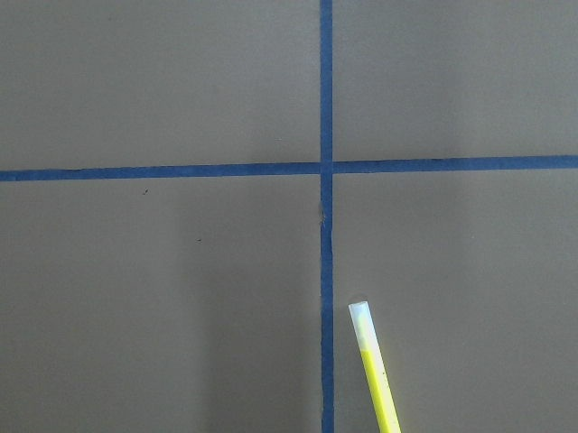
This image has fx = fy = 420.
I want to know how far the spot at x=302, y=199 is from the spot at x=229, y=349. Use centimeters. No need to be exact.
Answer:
Roughly 14 centimeters.
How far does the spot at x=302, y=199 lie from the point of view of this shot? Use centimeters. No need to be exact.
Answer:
Roughly 35 centimeters.
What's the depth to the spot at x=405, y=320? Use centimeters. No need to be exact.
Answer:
34 centimeters.
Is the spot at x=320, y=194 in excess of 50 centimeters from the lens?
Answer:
nope
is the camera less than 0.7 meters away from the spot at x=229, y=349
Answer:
yep
